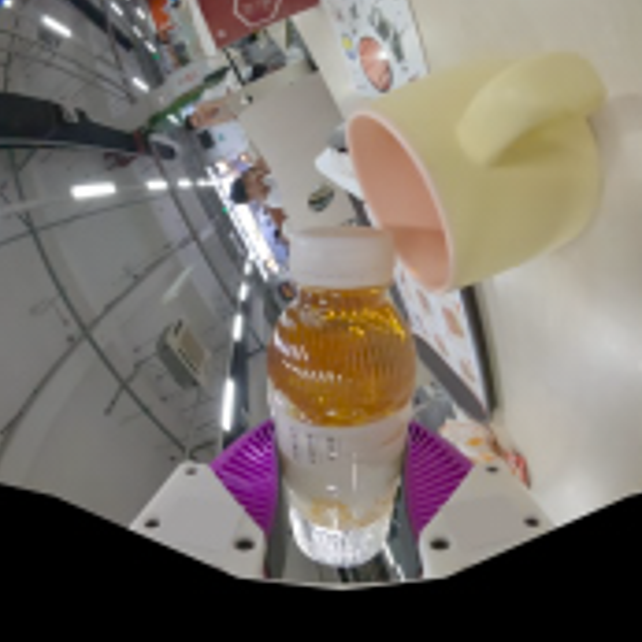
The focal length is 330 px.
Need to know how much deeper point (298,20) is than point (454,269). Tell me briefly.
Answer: Behind point (454,269), at a greater camera distance, sits point (298,20), by 0.178 metres.
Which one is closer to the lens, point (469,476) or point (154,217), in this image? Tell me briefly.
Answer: Out of point (469,476) and point (154,217), closest to the camera is point (469,476).
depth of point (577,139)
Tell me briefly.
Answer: In this image, the depth of point (577,139) is roughly 0.074 metres.
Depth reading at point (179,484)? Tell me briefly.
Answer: The z-distance from the camera to point (179,484) is 0.088 metres.
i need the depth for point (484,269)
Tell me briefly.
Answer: The z-distance from the camera to point (484,269) is 0.102 metres.
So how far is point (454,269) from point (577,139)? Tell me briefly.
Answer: The direct distance between point (454,269) and point (577,139) works out to 0.072 metres.
